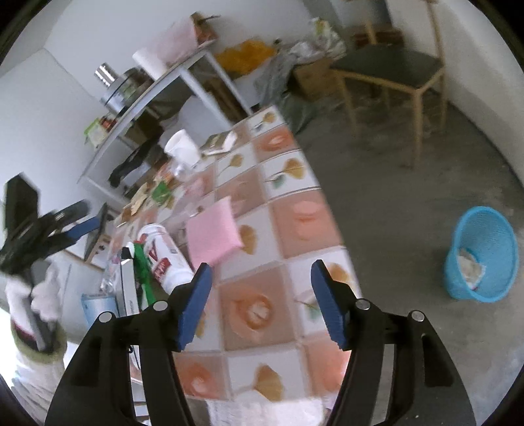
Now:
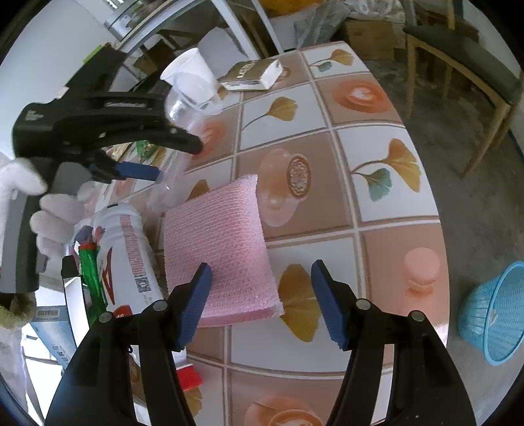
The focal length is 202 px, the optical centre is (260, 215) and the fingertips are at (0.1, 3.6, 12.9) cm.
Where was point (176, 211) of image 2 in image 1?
[188, 218]
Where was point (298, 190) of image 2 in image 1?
[243, 196]
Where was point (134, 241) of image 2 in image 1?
[167, 237]
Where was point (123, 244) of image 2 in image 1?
[161, 237]
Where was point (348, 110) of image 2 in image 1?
[268, 152]
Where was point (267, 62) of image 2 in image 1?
[226, 133]
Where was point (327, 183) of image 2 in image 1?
[255, 189]
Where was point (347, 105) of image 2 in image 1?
[268, 149]
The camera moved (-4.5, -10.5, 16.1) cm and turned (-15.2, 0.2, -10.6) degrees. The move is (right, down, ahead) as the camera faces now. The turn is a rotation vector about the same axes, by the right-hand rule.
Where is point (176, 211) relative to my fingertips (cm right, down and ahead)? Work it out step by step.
Match in image 1: (188, 218)
Lens distortion: small
Corrected for the turn = (188, 218) rotated by (15.2, -0.2, 10.6) degrees = (190, 149)
Parallax in y = 149 - 211 = -62 px
Pixels from centre = 149 - 215 = -66 px
Depth = (focal length · move down - pixels from centre · move ahead) / parallax = (202 · (-10.5) - (-66) · 16.1) / (-62) = (-2121 - (-1062.6)) / (-62) = -1058.4 / (-62) = 17.1 cm
Right of the camera ≈ -7.6 cm
Down from the camera ≈ -0.4 cm
Offset = (right, down, depth) - fingertips = (-7.6, -0.4, 17.1) - (0.1, 3.6, 12.9) = (-7.7, -4.0, 4.2) cm
If I closed now, would that point be between the fingertips? no
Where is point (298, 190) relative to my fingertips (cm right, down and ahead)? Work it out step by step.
Match in image 1: (243, 196)
Lens distortion: small
Corrected for the turn = (243, 196) rotated by (15.2, -0.2, 10.6) degrees = (250, 136)
Parallax in y = 136 - 190 = -54 px
Pixels from centre = 136 - 215 = -79 px
Depth = (focal length · move down - pixels from centre · move ahead) / parallax = (202 · (-10.5) - (-79) · 16.1) / (-54) = (-2121 - (-1271.9)) / (-54) = -849.1 / (-54) = 15.7 cm
Right of the camera = (x - centre x) · depth / focal length = (298 - 260) · 15.7 / 202 = 3.0 cm
Down from the camera = (y - centre y) · depth / focal length = (190 - 215) · 15.7 / 202 = -1.9 cm
Offset = (right, down, depth) - fingertips = (3.0, -1.9, 15.7) - (0.1, 3.6, 12.9) = (2.9, -5.5, 2.8) cm
If I closed now, would that point be between the fingertips? no
